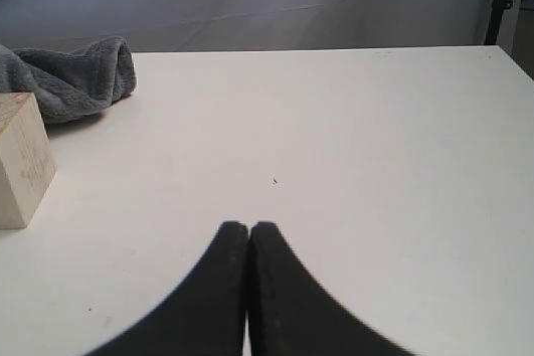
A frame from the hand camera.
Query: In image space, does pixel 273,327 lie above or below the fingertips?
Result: below
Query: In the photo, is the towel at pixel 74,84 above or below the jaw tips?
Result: above
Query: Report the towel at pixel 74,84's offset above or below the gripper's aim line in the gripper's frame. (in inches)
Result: 1.3 in down
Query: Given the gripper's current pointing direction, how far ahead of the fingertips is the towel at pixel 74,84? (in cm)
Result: about 34.4 cm
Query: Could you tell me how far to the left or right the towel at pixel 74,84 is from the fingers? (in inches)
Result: 5.9 in to the left
